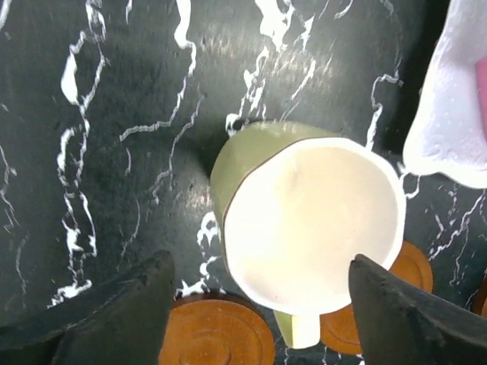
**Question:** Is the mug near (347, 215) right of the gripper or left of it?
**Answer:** right

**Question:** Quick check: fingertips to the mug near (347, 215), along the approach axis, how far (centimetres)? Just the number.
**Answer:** 4.4

